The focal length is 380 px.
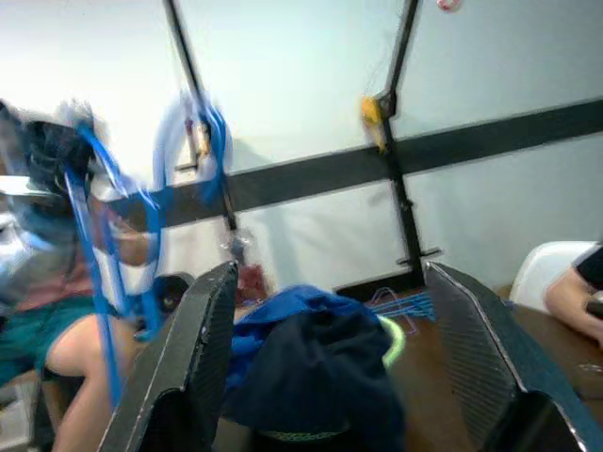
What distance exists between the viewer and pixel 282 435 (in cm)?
41.6

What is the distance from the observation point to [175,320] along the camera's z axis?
0.261ft

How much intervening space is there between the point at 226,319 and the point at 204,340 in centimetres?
1.5

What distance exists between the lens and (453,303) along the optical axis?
9.2 cm

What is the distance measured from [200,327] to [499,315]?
0.206 feet

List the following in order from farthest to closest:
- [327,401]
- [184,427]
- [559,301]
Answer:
[559,301]
[327,401]
[184,427]

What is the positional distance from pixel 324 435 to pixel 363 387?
66 mm

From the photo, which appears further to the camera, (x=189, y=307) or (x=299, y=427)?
(x=299, y=427)

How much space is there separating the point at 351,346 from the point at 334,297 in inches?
5.63

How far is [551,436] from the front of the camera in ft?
0.21

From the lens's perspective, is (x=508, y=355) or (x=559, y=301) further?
(x=559, y=301)

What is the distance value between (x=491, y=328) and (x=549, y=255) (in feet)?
3.03

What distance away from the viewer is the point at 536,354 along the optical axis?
0.07 m

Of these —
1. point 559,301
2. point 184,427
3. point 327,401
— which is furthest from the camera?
point 559,301

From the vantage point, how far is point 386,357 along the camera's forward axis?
48.7 centimetres

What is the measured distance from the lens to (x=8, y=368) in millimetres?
840

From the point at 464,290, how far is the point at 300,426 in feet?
1.20

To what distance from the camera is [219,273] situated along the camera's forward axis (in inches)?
3.91

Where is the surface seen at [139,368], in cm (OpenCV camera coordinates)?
(-3.0, 2.8, 7.1)

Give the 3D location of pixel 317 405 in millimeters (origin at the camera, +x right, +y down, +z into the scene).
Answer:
(17, 193, 392)

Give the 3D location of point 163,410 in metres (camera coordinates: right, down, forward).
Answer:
(-0.024, 0.033, 0.065)

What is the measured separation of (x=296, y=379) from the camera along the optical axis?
0.40 m

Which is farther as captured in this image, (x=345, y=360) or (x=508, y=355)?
(x=345, y=360)
